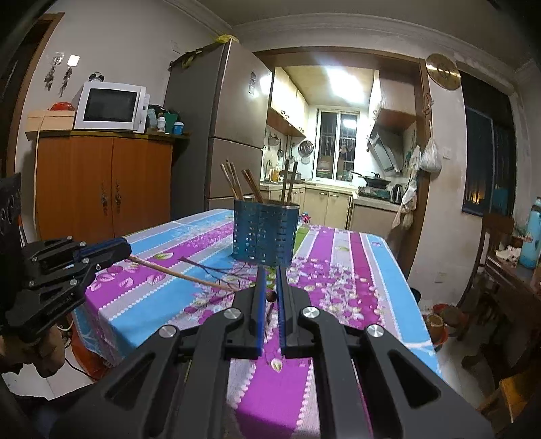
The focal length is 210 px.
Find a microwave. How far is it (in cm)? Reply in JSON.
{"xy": [124, 108], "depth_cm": 68.9}
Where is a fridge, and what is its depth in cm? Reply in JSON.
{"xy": [218, 95], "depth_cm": 98.6}
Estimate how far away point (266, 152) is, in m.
2.977
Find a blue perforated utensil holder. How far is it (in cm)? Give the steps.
Position in the image: (263, 227)
Edges: (233, 231), (295, 234)
Size in the image = sqrt((295 - 233)**2 + (234 - 231)**2) = 62 px
Real size ~ 13.7 cm
Depth = focal length * real size / size in the image = 210 * 13.7 / 62 = 46.4 cm
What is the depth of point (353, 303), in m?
0.330
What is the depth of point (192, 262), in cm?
43.1
